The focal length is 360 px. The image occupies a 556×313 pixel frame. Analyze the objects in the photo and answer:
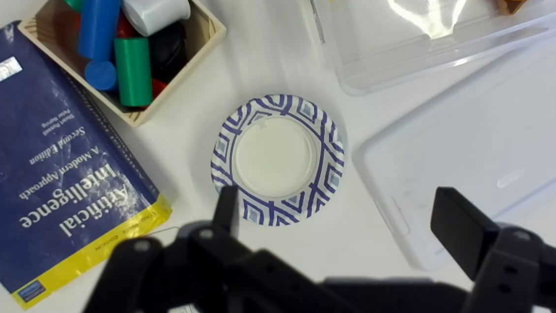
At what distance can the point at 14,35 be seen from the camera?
0.330m

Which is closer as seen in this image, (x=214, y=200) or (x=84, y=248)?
(x=84, y=248)

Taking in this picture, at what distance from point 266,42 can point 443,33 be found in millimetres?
212

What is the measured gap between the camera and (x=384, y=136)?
45.1 centimetres

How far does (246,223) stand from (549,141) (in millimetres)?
411

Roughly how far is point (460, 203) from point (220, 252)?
0.094m

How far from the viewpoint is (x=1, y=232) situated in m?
0.361

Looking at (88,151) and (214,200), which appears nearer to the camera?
(88,151)

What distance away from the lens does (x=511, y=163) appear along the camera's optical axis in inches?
19.09

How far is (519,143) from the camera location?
0.481 m

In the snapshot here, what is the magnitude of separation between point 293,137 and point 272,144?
0.088 feet

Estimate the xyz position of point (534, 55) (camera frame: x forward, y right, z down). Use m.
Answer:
(0.458, 0.317, -0.125)

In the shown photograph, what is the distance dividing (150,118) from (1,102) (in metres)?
0.137

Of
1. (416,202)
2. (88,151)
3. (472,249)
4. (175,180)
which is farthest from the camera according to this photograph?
(416,202)

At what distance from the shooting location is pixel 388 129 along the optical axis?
0.451m

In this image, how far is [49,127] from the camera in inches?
13.78

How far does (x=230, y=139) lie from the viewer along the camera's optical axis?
42.2cm

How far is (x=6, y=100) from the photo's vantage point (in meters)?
0.340

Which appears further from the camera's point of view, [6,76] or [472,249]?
[6,76]

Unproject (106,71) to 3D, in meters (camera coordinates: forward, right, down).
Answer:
(0.319, -0.154, -0.076)

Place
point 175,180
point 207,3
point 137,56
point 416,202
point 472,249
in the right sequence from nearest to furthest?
point 472,249 → point 137,56 → point 207,3 → point 175,180 → point 416,202

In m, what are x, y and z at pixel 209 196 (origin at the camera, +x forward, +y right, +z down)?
(0.433, -0.083, 0.049)

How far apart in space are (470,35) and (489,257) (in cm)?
42.1
